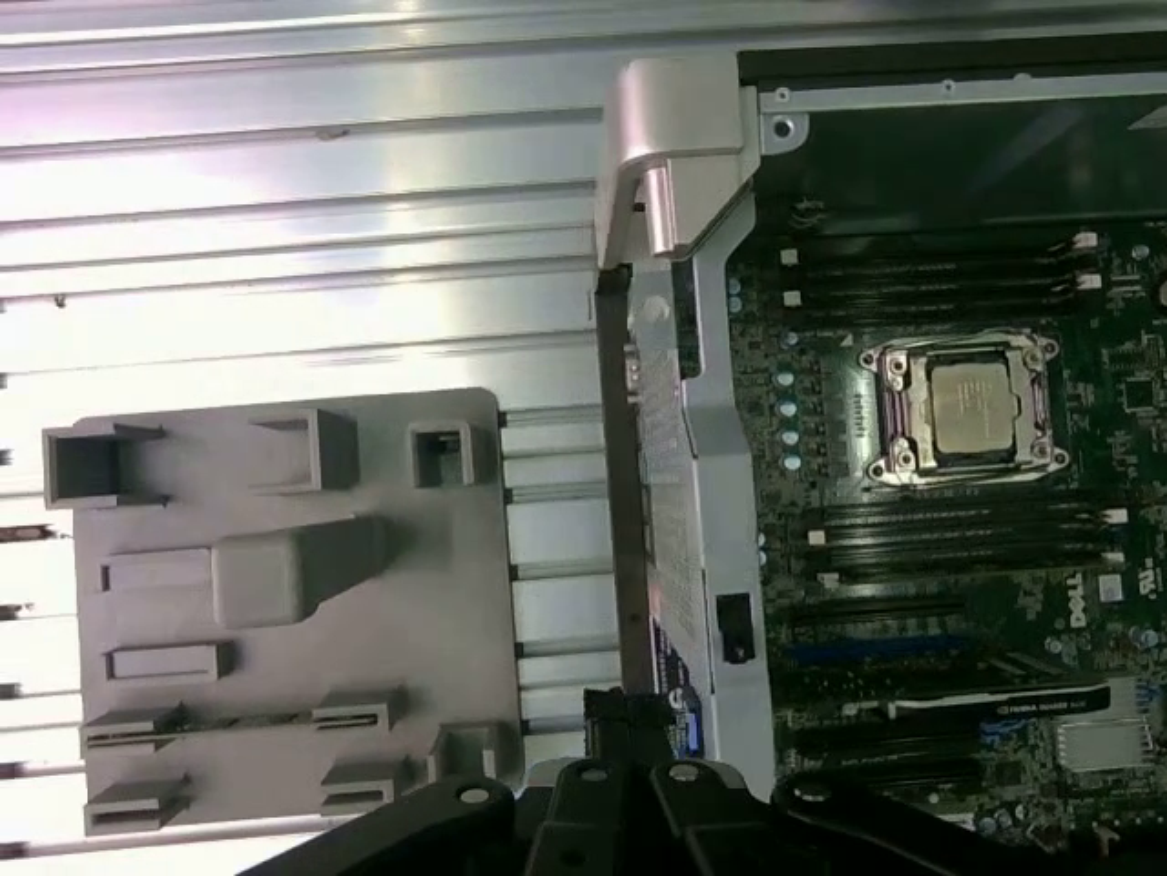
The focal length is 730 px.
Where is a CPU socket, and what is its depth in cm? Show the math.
Location: (967, 406)
Edge pixels: (881, 415), (1048, 403)
Size in pixels = √((1048 - 881)² + (415 - 403)²) = 167 px
True size ≈ 8.5 cm
Distance from the camera = focal length · true size / size in pixels = 730 · 8.5 / 167 = 37.2 cm
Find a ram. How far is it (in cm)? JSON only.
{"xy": [239, 718], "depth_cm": 35.7}
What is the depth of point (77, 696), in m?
0.37
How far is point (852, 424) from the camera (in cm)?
35.9
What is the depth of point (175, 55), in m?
0.38
